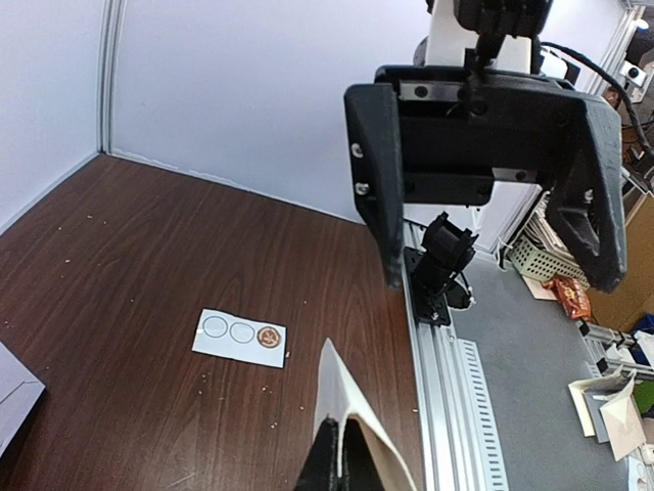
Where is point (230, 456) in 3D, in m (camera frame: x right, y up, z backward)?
(-0.109, -0.207, -0.304)

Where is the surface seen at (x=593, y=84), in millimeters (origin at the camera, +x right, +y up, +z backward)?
(556, 371, -537)

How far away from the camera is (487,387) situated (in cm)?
47.9

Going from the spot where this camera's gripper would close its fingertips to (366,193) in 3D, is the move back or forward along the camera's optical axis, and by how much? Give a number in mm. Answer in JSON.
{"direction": "forward", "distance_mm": 64}

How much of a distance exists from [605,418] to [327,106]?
822 millimetres

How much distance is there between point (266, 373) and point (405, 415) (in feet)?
0.607

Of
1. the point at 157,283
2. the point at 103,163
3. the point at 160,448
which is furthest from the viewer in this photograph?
the point at 103,163

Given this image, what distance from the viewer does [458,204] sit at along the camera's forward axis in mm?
167

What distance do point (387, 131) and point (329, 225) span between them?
571 millimetres

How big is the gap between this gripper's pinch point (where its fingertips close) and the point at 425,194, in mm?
119

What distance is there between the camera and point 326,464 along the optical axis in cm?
6.8

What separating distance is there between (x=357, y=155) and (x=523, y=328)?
24.99 inches

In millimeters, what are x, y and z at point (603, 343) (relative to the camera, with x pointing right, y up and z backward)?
(684, -223, -679)

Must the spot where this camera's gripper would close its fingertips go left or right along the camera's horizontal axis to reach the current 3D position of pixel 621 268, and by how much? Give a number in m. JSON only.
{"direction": "right", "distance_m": 0.092}

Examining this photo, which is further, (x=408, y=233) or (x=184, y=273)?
(x=408, y=233)

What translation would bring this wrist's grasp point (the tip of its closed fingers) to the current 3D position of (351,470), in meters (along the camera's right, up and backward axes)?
(0.002, 0.006, 0.027)

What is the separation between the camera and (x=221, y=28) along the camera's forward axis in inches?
21.49

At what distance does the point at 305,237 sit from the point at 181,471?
0.446m

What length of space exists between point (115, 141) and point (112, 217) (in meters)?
0.318

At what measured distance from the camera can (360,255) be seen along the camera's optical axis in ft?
2.113

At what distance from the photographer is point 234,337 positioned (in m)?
0.419

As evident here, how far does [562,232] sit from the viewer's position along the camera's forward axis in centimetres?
13.4

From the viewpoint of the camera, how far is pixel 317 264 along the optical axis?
1.923 feet

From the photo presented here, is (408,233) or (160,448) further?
(408,233)

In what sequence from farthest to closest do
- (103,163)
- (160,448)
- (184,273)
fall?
(103,163), (184,273), (160,448)

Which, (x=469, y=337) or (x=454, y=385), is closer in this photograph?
(x=454, y=385)

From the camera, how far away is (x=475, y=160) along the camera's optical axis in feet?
0.511
